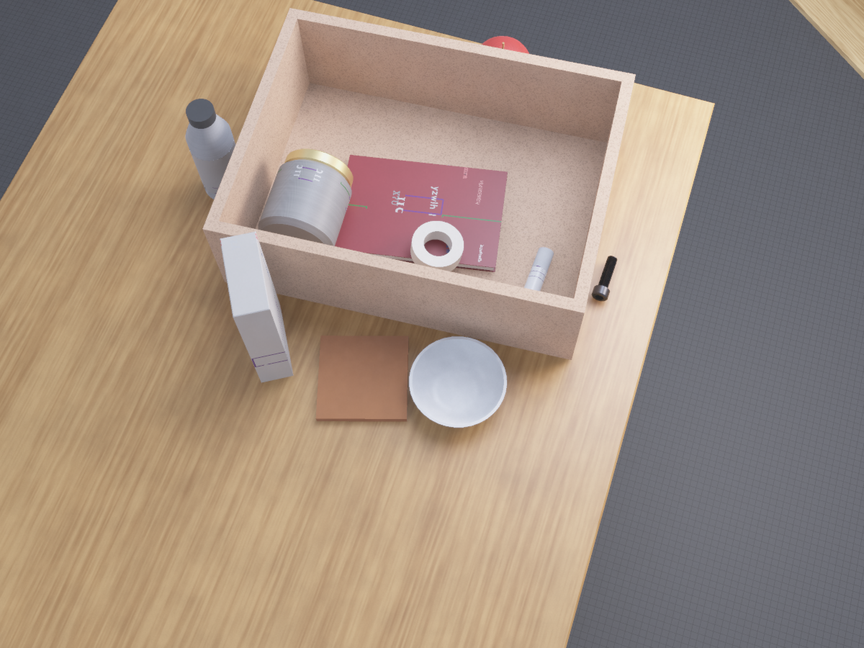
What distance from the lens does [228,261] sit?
3.344 ft

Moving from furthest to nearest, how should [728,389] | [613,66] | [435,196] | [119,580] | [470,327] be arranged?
1. [613,66]
2. [728,389]
3. [435,196]
4. [470,327]
5. [119,580]

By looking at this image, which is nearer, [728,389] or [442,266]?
[442,266]

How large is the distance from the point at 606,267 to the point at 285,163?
0.38m

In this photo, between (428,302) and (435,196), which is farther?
(435,196)

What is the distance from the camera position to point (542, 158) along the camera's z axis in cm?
125.9

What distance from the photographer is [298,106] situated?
1.29m

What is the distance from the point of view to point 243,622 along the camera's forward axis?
104.1cm

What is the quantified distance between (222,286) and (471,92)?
369mm

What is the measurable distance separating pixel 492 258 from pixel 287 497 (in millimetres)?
348

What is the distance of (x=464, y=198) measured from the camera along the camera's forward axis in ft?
4.02

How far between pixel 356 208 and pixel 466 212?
12.7 cm

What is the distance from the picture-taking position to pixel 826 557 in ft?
5.71

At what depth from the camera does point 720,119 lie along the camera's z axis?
210.8 cm

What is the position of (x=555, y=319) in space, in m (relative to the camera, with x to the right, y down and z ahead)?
(0.125, -0.005, 1.073)

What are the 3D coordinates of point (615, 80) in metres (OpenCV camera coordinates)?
(0.202, -0.268, 1.162)

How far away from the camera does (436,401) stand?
3.710 feet
